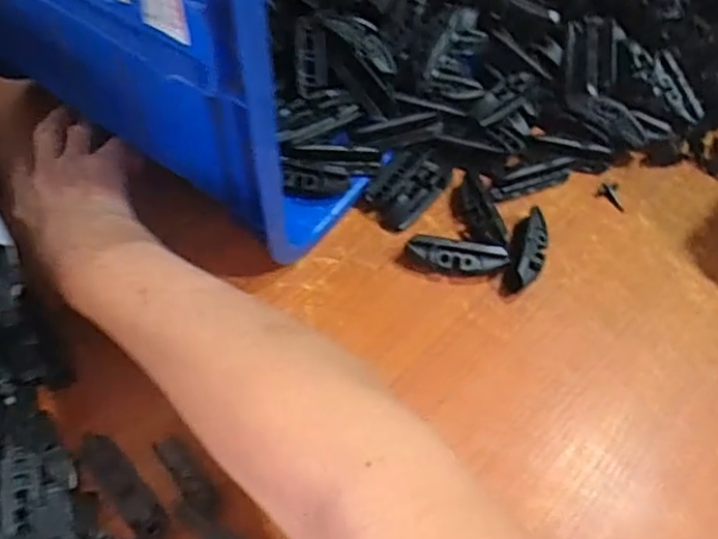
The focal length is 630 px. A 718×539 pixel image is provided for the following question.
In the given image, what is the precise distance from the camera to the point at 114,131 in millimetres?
429

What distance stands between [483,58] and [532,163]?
4.37 inches

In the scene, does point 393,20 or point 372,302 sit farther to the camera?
point 393,20

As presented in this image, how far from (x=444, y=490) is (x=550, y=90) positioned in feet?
1.337

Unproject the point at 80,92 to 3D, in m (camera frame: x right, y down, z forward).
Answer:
(-0.189, -0.120, 0.429)

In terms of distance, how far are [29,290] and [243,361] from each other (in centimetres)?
20.2

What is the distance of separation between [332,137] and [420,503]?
1.061ft

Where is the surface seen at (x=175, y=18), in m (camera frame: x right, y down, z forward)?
(-0.090, -0.123, 0.311)

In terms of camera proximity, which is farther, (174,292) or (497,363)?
(497,363)

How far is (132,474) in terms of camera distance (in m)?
0.355

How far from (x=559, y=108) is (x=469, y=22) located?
103mm

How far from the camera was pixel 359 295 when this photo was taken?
0.430m

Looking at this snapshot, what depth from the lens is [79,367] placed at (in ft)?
1.287

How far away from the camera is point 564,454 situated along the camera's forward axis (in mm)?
376

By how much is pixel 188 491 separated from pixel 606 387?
262 millimetres

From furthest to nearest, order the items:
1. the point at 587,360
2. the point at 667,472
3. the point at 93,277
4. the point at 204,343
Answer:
1. the point at 587,360
2. the point at 667,472
3. the point at 93,277
4. the point at 204,343

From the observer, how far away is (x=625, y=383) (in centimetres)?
40.6

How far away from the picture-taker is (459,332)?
41.9cm

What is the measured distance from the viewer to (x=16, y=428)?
367mm

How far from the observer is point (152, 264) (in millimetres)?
316

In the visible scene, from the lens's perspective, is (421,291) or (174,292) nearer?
(174,292)

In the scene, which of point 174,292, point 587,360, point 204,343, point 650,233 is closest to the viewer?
point 204,343

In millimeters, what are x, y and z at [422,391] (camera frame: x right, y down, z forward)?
(39, 76, 392)
